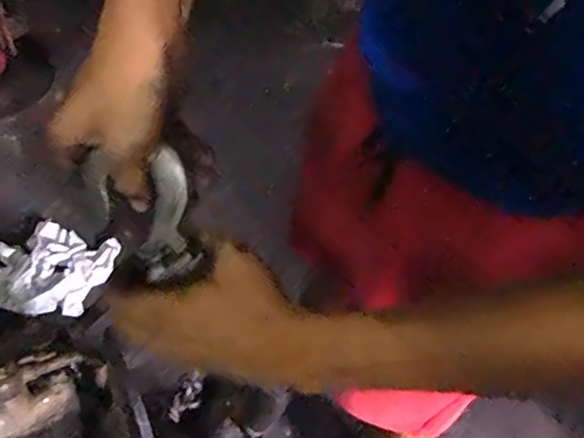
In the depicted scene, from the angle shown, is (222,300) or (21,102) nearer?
(222,300)

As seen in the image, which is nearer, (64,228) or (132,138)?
(132,138)

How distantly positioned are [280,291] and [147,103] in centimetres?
15.0

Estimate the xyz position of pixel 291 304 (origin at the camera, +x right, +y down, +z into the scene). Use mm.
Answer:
(-1, 57, 391)

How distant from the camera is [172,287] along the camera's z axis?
0.389 m

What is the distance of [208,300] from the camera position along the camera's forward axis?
39.1cm

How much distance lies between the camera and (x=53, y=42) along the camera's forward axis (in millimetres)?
1803

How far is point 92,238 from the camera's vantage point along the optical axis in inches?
57.69

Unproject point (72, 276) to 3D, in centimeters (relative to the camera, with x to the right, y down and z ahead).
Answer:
(-51.8, 13.5, 136.0)

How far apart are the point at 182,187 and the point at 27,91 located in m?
1.580

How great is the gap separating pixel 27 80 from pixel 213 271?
1605 millimetres

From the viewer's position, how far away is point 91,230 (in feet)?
4.842

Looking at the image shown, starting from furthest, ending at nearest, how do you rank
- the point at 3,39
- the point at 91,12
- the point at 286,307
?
the point at 91,12, the point at 3,39, the point at 286,307

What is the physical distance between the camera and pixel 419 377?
0.353 meters

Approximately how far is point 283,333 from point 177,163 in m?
0.132

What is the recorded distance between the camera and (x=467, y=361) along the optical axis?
13.75 inches

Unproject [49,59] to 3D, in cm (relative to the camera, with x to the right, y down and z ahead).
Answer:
(-76.1, -49.8, 180.3)

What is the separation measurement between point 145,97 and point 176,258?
0.110 m

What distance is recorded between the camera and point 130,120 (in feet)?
1.109

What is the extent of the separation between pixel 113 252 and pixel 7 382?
960mm

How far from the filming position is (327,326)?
1.248 feet

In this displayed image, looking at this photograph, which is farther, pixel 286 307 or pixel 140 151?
pixel 286 307

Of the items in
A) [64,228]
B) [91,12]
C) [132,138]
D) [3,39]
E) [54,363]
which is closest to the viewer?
[132,138]
